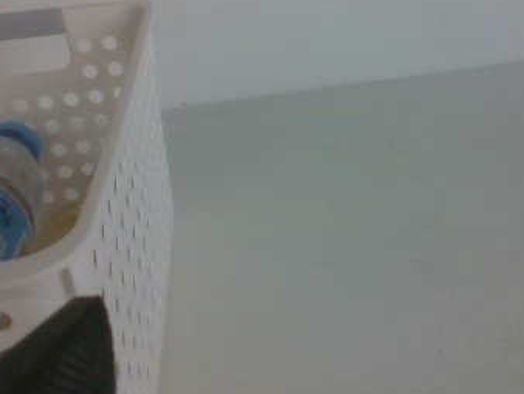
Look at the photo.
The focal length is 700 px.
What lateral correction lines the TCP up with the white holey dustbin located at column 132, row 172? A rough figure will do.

3 inches to the left

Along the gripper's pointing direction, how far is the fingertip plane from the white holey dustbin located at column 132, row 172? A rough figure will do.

7 inches

